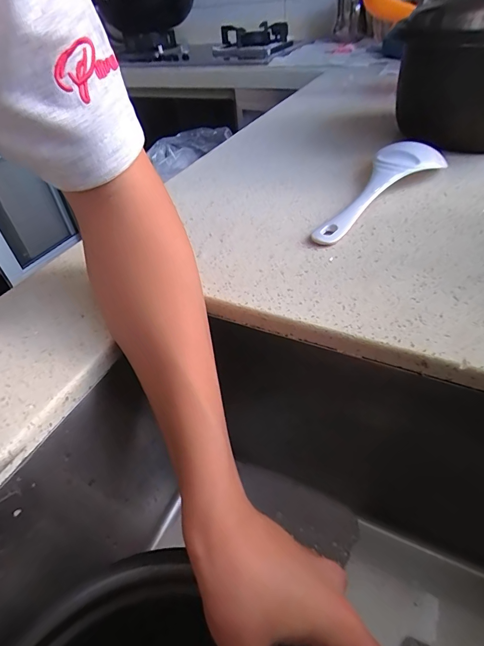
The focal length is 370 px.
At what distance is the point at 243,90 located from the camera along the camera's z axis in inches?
40.25

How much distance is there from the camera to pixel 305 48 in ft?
3.807

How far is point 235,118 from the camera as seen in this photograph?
3.427ft

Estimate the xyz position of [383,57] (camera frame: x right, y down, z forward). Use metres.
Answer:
(0.331, -0.619, 0.861)

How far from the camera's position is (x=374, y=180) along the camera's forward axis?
0.362 meters

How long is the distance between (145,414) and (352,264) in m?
0.201

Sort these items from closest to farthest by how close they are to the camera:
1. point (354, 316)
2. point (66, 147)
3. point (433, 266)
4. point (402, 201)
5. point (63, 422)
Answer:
1. point (66, 147)
2. point (63, 422)
3. point (354, 316)
4. point (433, 266)
5. point (402, 201)

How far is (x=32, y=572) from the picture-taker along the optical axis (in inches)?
9.17

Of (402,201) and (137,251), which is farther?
(402,201)

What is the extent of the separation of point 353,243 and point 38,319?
0.838 ft

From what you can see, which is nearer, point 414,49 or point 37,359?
point 37,359

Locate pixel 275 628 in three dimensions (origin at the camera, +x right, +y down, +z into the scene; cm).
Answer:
(1.7, 15.7, 19.0)

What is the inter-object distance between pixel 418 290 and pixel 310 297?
7.6 cm

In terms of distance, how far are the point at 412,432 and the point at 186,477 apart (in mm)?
395

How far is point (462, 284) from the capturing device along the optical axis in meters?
0.265

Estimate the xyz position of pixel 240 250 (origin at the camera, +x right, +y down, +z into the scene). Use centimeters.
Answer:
(-0.1, -6.2, 31.6)

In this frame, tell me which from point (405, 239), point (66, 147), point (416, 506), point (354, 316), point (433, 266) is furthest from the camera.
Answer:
point (416, 506)

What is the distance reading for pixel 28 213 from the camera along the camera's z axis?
161.0 cm

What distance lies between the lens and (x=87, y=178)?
0.213m

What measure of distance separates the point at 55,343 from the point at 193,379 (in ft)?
0.334

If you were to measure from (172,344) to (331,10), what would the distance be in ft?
4.445

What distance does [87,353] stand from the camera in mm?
240

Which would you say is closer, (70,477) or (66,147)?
(66,147)
